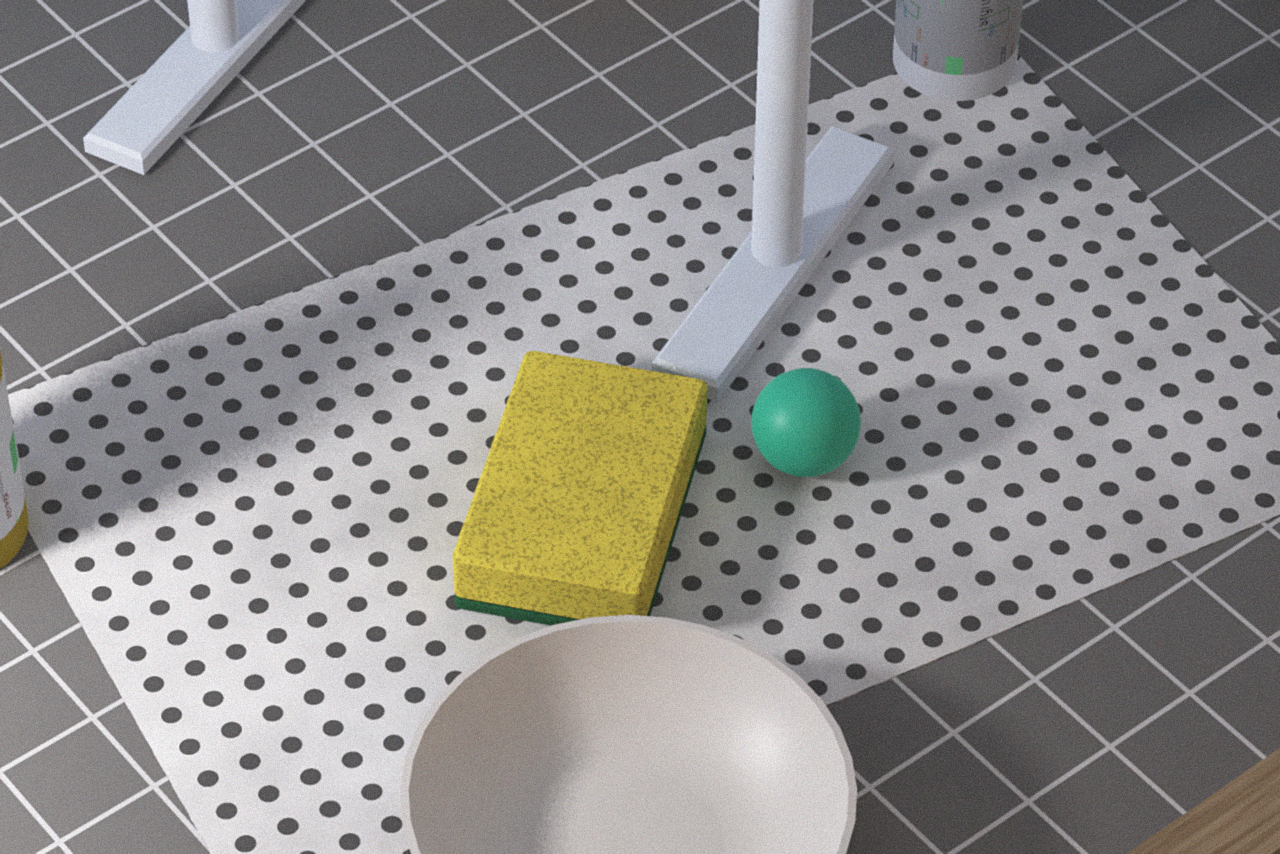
Q: I want to know how far the ball at <806, 422> is from the camera. I need it in feet.
A: It's roughly 4.9 ft from the lens.
Q: I want to know how far the sponge at <580, 492> is from the camera. I need it in feet.
A: Somewhere near 4.8 ft.
Q: In this picture, how far from the camera is the point at <159, 306> in feet?
A: About 5.2 ft from the camera.
Q: From where this photo was taken, how far away is the point at <719, 845> in feet?
A: Around 4.6 ft.
Q: What's the depth to the point at <452, 113> in feet?
A: The point at <452, 113> sits about 5.5 ft away.
